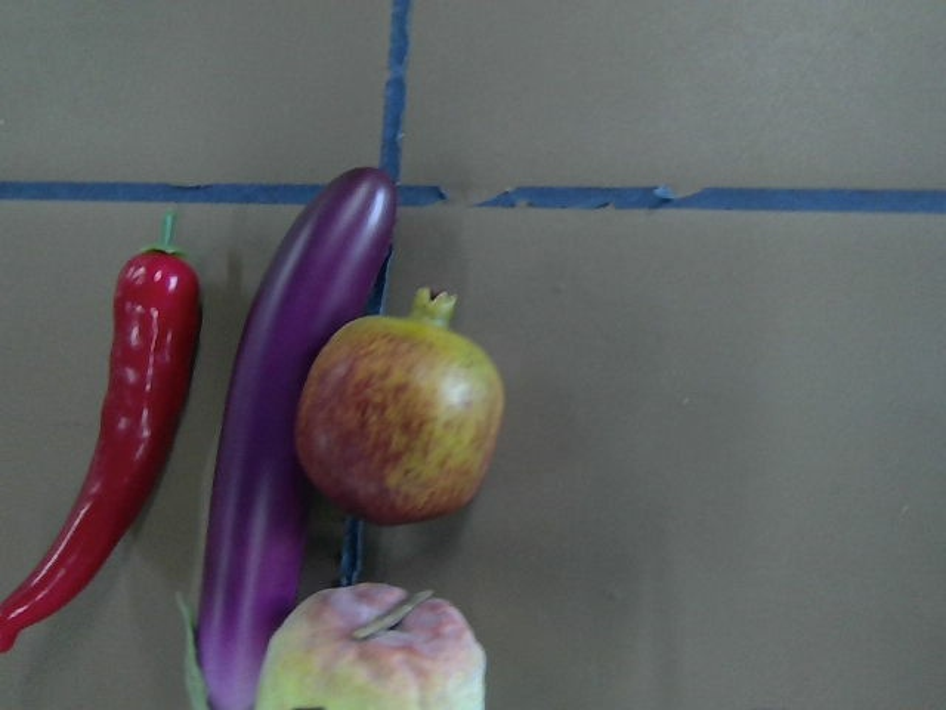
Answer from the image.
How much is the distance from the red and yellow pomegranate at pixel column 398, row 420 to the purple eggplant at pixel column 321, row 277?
about 84 millimeters

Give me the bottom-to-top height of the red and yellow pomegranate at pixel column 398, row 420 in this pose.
about 74 millimeters

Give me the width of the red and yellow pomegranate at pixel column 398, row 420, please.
about 75 millimeters

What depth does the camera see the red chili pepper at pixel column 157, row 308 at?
about 289 millimeters

